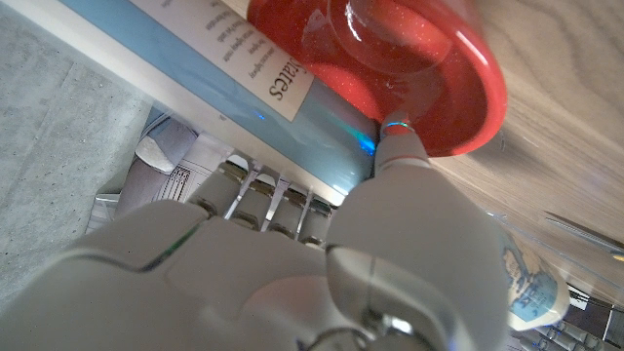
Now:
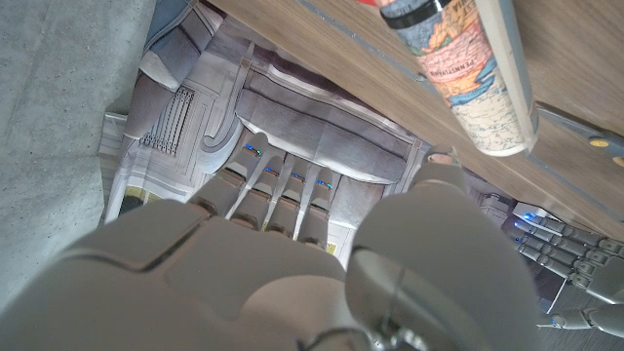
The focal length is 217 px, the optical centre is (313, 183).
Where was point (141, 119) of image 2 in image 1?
[133, 203]
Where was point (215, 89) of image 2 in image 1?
[211, 168]
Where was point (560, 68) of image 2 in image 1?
[568, 196]
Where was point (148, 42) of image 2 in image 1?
[146, 128]
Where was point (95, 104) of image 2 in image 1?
[86, 190]
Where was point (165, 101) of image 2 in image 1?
[159, 184]
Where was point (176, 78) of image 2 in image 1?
[172, 161]
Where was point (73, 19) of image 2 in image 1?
[71, 119]
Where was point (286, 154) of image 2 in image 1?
hidden
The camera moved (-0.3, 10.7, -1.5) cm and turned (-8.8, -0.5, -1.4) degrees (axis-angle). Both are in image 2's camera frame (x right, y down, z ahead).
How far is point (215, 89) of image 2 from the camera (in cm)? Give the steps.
Match in image 1: (211, 168)
Lens distortion: small, but non-square pixels can throw off triangulation
Depth ≈ 61.3 cm
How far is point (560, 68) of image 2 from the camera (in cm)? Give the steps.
Match in image 1: (568, 196)
Lens distortion: small, but non-square pixels can throw off triangulation
Depth ≈ 25.3 cm
